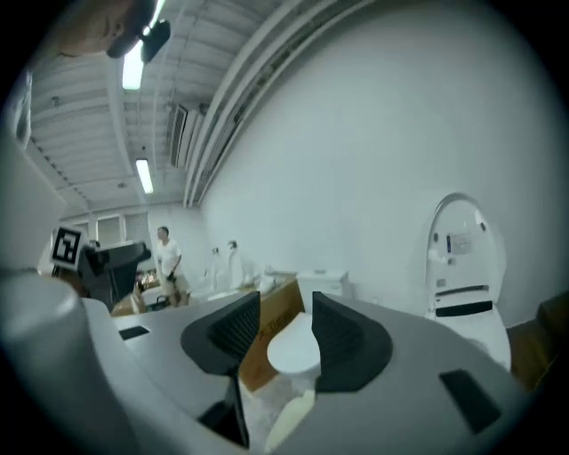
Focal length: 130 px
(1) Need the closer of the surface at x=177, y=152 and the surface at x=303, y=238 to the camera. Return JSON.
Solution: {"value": "surface at x=303, y=238"}
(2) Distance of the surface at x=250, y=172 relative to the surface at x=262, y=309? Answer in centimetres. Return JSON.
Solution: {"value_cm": 144.3}
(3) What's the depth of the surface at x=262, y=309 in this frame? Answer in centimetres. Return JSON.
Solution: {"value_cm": 81.3}
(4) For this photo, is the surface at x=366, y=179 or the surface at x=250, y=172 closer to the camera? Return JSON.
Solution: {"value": "surface at x=366, y=179"}
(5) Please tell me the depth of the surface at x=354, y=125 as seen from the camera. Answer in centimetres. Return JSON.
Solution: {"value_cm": 68.8}
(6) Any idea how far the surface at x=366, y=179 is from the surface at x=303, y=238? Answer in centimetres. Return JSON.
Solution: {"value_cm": 65.9}
